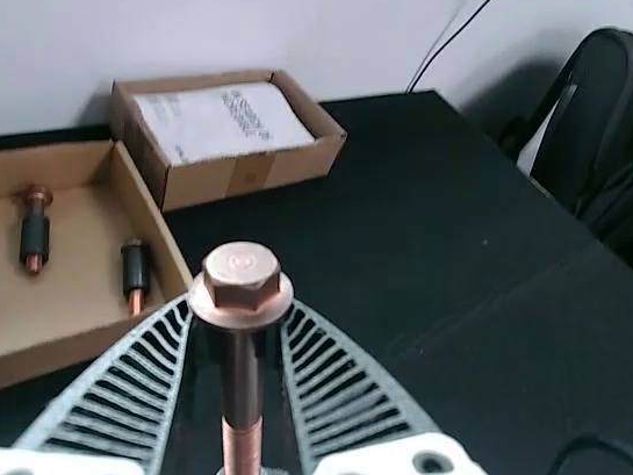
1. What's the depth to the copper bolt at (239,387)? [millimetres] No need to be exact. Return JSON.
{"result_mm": 127}
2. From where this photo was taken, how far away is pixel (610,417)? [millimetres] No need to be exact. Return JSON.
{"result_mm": 506}
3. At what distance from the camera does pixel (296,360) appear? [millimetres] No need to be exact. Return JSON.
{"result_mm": 102}
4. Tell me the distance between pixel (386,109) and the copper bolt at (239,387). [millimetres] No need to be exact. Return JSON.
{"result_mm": 669}
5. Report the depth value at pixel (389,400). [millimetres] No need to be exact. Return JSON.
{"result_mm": 91}
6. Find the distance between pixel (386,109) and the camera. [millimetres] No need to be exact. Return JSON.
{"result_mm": 750}
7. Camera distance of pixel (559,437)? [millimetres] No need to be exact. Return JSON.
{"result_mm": 464}
